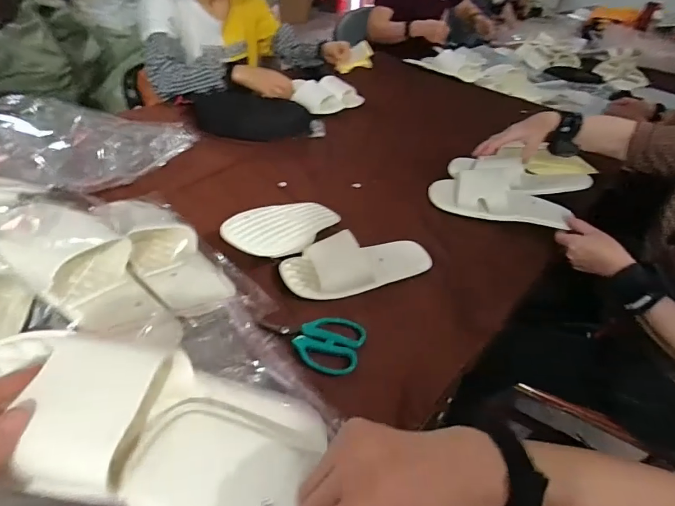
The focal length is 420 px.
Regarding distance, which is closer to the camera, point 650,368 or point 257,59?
point 650,368

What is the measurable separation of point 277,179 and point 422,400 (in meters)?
0.519

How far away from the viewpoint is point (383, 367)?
521 mm

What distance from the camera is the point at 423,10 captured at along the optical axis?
79.34 inches

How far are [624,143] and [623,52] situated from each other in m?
1.494

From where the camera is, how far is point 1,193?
0.586 meters

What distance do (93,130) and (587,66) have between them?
7.395 feet

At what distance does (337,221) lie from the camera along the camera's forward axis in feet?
2.458

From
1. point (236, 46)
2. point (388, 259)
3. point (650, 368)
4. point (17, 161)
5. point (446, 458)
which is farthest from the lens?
point (236, 46)

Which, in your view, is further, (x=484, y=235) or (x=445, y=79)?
(x=445, y=79)

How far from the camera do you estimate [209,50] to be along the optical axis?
122.9 cm

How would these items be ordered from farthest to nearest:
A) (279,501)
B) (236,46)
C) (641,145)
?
(236,46), (641,145), (279,501)

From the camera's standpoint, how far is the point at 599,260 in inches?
27.78

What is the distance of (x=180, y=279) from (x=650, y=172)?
3.225 ft

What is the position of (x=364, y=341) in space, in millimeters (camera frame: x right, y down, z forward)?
(35, 116, 552)

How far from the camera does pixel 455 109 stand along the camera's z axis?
4.242 ft

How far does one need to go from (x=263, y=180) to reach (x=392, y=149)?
1.057 ft

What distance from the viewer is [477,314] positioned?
573mm

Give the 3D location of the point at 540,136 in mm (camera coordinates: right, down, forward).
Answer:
(427, -245, 874)

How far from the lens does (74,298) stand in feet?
1.690

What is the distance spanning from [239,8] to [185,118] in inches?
21.08

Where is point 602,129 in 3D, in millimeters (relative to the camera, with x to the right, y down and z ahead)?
(629, -292, 983)

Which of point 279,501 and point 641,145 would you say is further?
point 641,145
